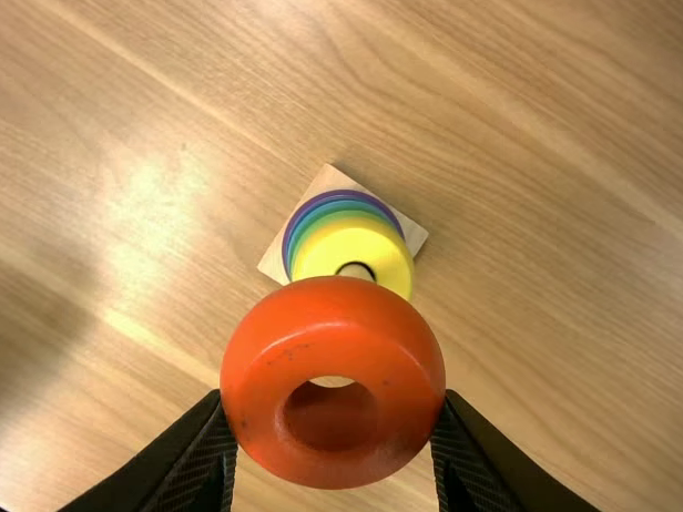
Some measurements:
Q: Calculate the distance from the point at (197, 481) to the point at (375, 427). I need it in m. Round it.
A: Around 0.03 m, point to point.
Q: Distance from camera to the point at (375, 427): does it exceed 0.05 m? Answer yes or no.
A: yes
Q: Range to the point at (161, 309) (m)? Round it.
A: Roughly 0.31 m.
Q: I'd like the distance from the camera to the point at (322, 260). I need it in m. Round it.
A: It's about 0.18 m away.
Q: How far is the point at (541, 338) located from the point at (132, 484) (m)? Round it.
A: About 0.32 m apart.
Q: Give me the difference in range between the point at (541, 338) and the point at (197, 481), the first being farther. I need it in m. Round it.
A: I'd say 0.25 m.
